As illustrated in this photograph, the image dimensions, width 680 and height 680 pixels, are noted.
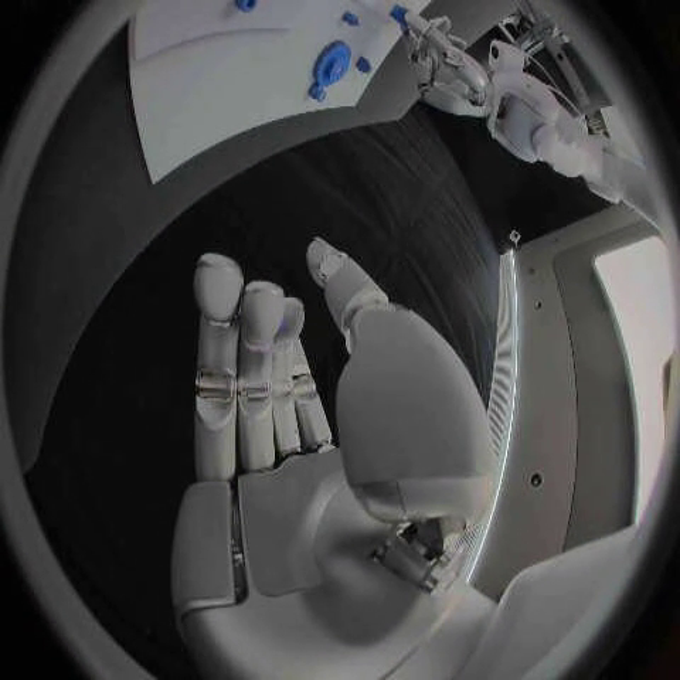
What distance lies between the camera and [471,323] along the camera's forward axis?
130.5cm

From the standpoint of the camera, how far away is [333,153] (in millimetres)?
833

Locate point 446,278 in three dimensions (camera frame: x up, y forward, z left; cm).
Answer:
(34.2, 119.3, -79.2)

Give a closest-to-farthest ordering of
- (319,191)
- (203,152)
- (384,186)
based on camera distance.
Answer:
(203,152) → (319,191) → (384,186)

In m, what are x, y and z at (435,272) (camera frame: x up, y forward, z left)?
(0.346, 1.122, -0.658)

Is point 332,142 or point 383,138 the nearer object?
point 332,142

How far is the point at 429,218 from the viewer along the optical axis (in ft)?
3.932

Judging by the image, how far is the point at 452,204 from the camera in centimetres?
148.9

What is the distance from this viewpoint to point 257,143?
0.685 feet

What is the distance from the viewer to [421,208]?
116.1 centimetres

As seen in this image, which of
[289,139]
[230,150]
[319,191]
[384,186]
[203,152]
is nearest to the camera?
[203,152]

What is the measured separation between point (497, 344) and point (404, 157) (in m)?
1.676

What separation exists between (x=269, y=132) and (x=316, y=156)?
740 mm

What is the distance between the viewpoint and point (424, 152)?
1410 millimetres

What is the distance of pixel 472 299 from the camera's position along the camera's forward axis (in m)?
1.375

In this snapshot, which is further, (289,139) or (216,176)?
(289,139)

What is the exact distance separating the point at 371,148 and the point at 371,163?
14.8 cm

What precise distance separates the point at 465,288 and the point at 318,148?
4.437 ft

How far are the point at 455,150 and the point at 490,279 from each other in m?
1.517

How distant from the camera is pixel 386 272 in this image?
2.932 feet

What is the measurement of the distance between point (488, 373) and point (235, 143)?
199.8 centimetres

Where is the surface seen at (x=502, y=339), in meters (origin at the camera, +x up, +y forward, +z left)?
(-0.005, 1.535, -1.736)
